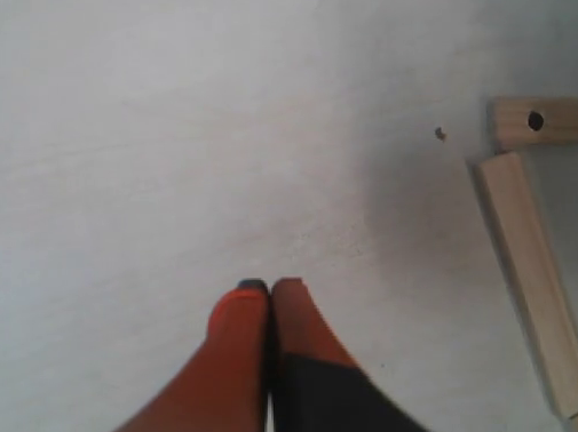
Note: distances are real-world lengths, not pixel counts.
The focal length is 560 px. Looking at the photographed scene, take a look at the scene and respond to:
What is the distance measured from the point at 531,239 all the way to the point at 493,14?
94 mm

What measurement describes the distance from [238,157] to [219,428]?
5.66 inches

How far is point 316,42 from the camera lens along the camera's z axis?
0.21 meters

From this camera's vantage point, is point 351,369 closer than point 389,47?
Yes

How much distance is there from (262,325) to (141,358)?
114mm

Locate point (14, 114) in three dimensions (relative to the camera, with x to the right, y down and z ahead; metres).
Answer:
(-0.091, -0.033, 0.181)

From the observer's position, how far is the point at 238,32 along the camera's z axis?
0.20 meters

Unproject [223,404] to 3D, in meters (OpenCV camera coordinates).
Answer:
(-0.008, 0.024, 0.074)

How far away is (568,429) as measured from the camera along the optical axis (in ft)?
0.82

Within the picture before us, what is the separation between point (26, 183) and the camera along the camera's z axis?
0.602ft

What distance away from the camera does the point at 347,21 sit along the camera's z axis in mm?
215

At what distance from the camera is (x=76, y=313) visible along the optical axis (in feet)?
0.62

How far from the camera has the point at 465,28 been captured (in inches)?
9.04

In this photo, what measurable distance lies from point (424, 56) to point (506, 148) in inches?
2.02

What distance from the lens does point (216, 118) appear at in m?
0.20

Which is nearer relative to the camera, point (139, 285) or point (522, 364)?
point (139, 285)

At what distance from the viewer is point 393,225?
0.22 metres

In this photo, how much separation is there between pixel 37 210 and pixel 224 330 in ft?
0.39

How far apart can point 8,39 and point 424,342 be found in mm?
187

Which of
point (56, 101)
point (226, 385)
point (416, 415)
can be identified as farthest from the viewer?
point (416, 415)

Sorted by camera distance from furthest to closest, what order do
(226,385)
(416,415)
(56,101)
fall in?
(416,415) → (56,101) → (226,385)

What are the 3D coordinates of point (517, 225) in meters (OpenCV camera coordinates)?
(0.092, 0.004, 0.234)

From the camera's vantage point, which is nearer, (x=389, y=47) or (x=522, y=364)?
(x=389, y=47)
